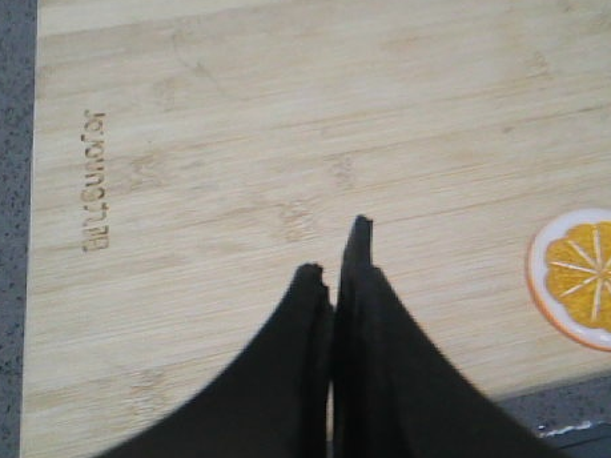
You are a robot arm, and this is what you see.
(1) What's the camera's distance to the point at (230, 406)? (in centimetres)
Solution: I'd say 7.6 centimetres.
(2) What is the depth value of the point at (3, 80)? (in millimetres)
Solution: Maybe 331 millimetres.
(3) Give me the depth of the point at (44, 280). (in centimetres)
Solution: The depth is 26.3 centimetres.
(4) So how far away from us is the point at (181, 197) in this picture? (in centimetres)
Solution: Somewhere near 27.7 centimetres.
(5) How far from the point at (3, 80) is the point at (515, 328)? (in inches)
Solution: Just about 10.5 inches.
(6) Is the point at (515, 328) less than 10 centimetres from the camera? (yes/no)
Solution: no
